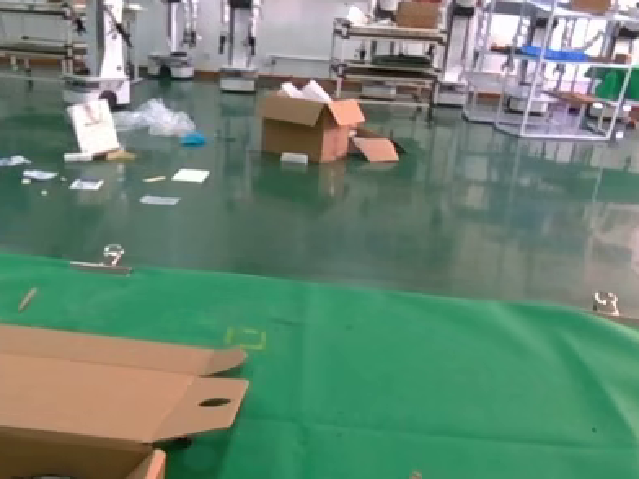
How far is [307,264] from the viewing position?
2.77 meters

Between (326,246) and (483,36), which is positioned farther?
(483,36)

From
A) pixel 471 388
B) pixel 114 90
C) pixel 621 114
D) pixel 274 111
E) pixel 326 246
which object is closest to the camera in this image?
pixel 471 388

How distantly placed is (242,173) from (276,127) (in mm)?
543

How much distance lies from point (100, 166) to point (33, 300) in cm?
333.1

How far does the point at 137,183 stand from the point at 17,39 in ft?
9.63

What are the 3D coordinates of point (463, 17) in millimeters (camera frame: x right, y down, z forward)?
(1139, -1767, 5316)

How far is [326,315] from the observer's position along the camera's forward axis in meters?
0.68

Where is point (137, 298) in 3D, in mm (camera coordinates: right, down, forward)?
(-199, 65, 684)

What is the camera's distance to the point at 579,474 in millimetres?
470

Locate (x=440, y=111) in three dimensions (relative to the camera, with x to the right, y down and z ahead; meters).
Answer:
(1.018, -1.077, 5.600)

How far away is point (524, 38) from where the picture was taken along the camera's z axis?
17.022 feet

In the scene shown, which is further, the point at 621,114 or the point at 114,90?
the point at 621,114

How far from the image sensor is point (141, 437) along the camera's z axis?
15.13 inches

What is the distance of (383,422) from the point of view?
510mm

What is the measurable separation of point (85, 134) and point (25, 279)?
337.6 cm

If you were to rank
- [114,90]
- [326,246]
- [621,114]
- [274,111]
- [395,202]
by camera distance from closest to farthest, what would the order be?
[326,246] → [395,202] → [274,111] → [114,90] → [621,114]

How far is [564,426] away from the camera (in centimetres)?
52.6

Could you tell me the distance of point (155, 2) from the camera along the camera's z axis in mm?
5614

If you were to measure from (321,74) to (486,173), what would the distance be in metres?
2.21

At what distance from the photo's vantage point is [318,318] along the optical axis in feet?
2.21

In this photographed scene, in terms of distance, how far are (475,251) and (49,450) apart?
2.80 metres

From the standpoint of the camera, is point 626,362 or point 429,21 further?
point 429,21
